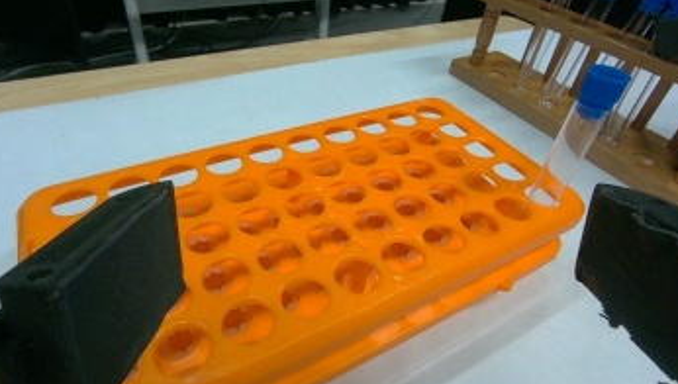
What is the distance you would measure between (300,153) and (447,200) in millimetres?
80

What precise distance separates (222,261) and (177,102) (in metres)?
0.223

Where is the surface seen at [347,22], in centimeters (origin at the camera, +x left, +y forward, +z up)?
(-4.7, 228.7, 91.8)

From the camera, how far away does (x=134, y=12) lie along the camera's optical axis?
1461 millimetres

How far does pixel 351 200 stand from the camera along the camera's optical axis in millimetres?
210

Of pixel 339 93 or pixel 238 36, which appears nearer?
pixel 339 93

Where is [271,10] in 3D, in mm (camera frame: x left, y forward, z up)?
(348, 2167, 932)

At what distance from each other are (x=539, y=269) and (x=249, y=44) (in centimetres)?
192.0

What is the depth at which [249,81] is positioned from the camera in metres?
0.384

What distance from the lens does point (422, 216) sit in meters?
0.204

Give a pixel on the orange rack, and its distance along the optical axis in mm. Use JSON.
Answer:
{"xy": [316, 214], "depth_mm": 197}

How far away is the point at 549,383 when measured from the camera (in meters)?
0.192

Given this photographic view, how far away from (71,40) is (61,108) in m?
1.340

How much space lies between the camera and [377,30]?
7.341 ft

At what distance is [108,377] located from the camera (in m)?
0.067

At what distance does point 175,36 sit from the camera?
1.899 meters

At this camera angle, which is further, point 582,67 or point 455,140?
point 582,67

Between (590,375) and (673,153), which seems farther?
(673,153)
